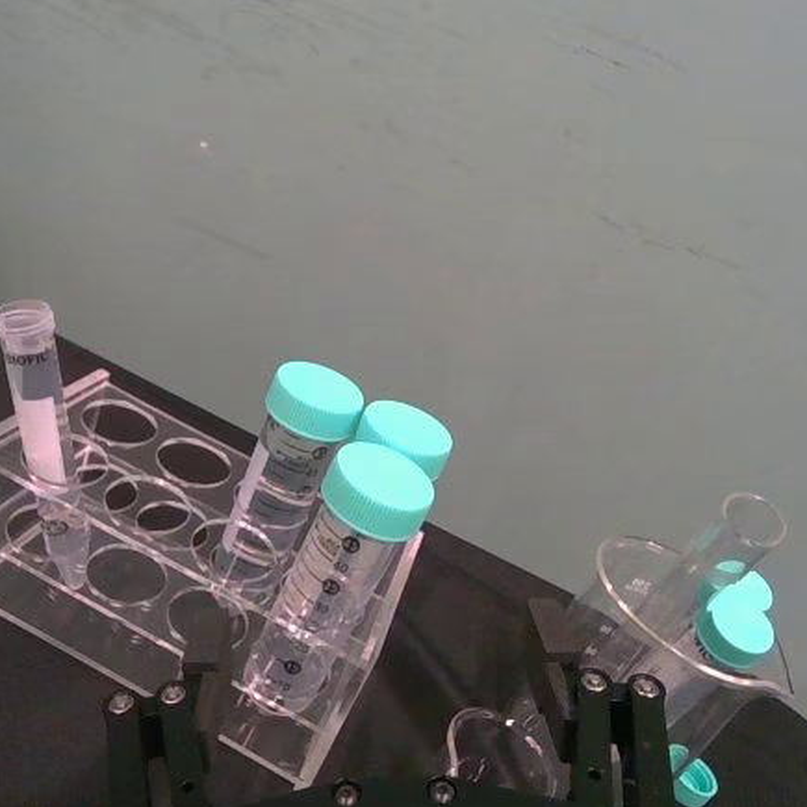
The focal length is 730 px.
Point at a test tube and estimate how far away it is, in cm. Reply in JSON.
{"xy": [25, 323], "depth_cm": 23.4}
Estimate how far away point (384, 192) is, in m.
0.730
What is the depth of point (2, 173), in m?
0.842
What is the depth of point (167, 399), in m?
0.455
